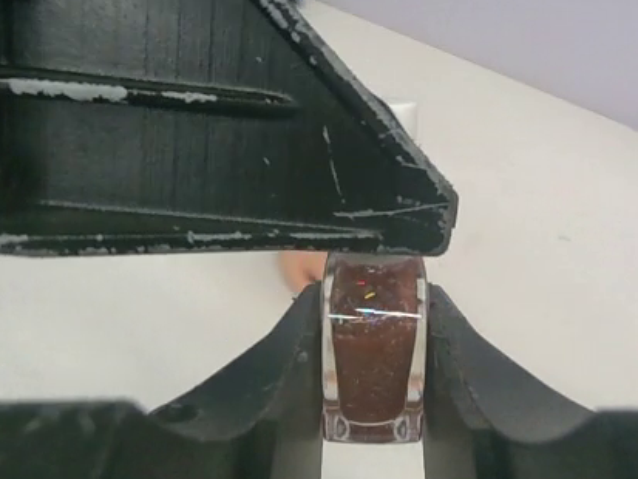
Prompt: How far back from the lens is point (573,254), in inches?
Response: Looks like 23.3 inches.

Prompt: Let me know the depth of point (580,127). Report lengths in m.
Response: 0.696 meters from the camera.

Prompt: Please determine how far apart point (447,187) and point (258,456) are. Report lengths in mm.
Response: roughly 60 millimeters

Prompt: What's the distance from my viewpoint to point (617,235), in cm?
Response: Point (617,235) sits about 60.5 centimeters away.

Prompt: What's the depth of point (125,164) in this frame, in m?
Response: 0.099 meters, roughly.

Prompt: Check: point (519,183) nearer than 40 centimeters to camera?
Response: no

